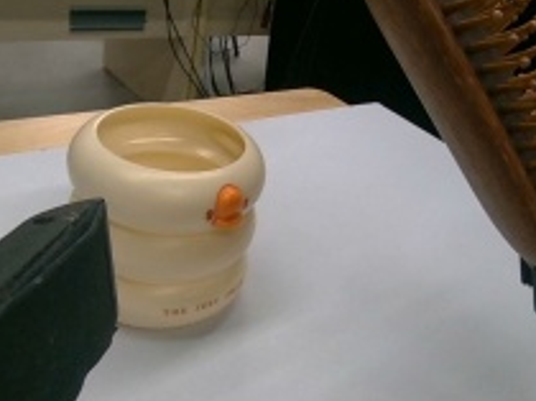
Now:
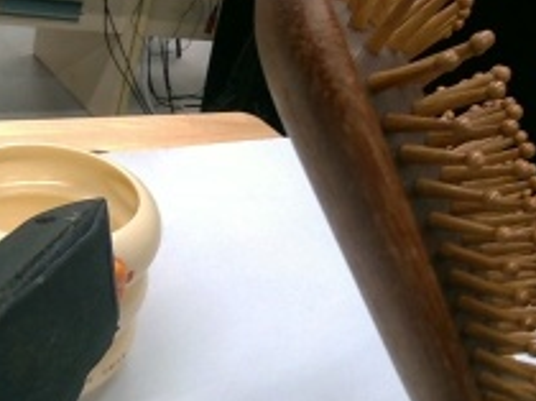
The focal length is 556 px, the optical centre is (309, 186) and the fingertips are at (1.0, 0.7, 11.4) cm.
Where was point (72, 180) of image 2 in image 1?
[186, 135]
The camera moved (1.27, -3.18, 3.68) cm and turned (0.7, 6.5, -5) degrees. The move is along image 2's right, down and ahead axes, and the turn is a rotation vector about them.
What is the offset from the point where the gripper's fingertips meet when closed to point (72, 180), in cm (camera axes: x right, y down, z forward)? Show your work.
Match in image 1: (186, 135)
Lens distortion: small
With the camera's turn undone = (186, 135) rotated by (-0.7, -6.5, 5) degrees = (123, 127)
Disparity in y = 127 − 180 = -53 px
Pixels from centre = 127 − 186 = -59 px
Depth = (focal length × move down − pixels from centre × move ahead) / disparity = (556 × (-3.18) − (-59) × 3.68) / (-53) = (-1768.08 − (-217.12)) / (-53) = -1550.96 / (-53) = 29.3 cm
Right of the camera = (x − centre x) × depth / focal length = (72 − 309) × 29.3 / 556 = -12.5 cm
Down from the camera = (y − centre y) × depth / focal length = (180 − 186) × 29.3 / 556 = -0.3 cm
From the fingertips = (right, down, depth) − fingertips = (-12.5, -0.3, 29.3) − (1.0, 0.7, 11.4) = (-13.5, -1.0, 17.9) cm
Would closing now pinch that exact spot? no
